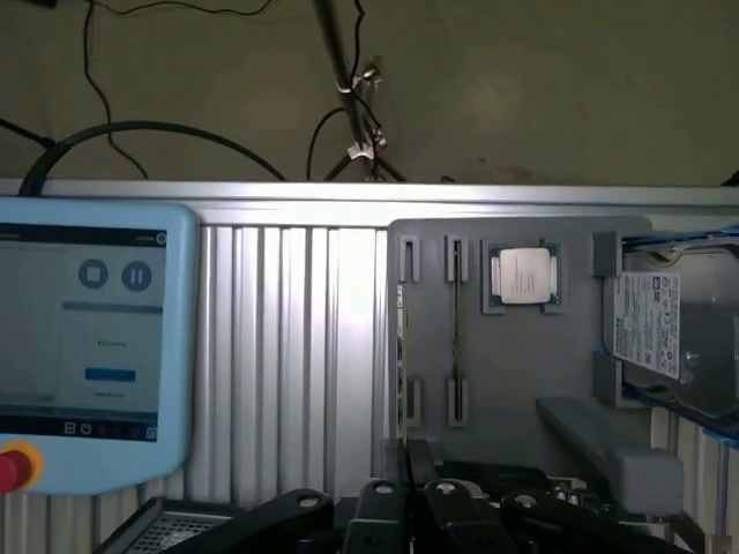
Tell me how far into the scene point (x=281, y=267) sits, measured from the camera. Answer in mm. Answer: 376mm
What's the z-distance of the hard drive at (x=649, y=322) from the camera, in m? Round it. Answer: 0.29m
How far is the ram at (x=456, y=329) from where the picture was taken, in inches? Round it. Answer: 14in
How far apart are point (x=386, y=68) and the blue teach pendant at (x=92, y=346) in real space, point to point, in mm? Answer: 1090mm
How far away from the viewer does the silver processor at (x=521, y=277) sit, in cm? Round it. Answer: 35cm
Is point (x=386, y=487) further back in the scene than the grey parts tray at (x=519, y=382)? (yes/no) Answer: no
